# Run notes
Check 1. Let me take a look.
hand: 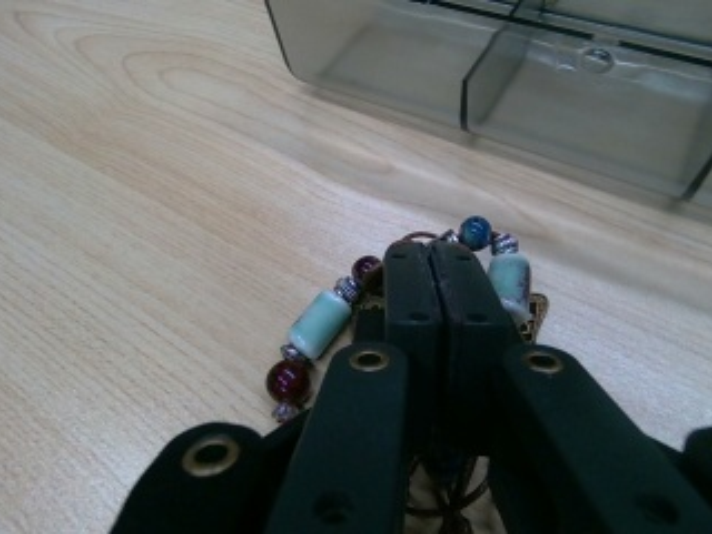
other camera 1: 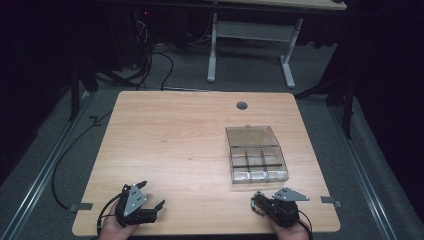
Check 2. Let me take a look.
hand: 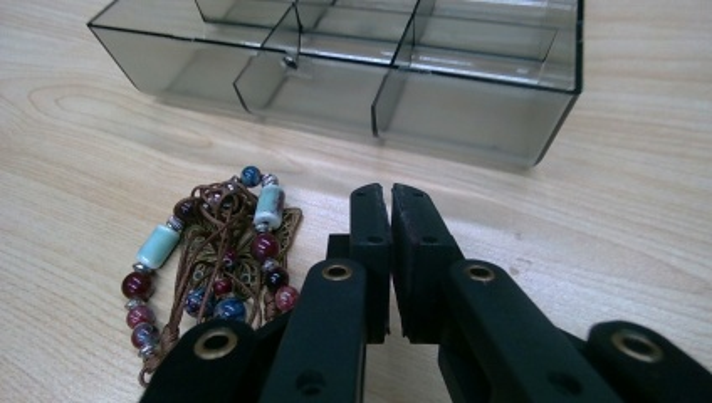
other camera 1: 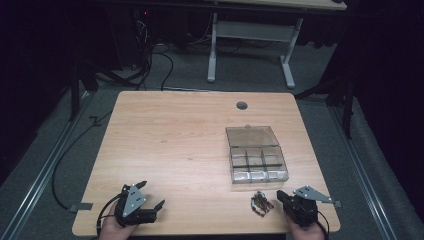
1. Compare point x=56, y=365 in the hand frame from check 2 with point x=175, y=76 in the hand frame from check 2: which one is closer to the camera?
Point x=56, y=365 in the hand frame from check 2
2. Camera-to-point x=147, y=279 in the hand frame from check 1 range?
About 13.6 cm
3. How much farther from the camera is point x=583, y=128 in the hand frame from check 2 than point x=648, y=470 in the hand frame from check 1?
10.2 cm
